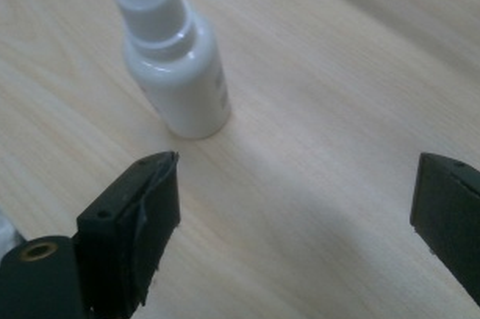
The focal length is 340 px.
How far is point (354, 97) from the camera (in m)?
0.153
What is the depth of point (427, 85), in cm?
15.3
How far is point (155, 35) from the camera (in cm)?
9.2
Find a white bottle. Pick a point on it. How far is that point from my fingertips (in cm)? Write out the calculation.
Where the fingertips would meet: pixel (290, 168), depth ≈ 11.2 cm
White bottle: pixel (171, 49), depth ≈ 9.7 cm
Forward = object depth - fingertip depth = 9.7 - 11.2 = -1.5 cm
Right of the fingertips ≈ -3.5 cm
Down from the fingertips ≈ -3.5 cm
Total distance = √(forward² + right² + down²) = √((-1.5)² + (-3.5)² + (-3.5)²) = 5.2 cm
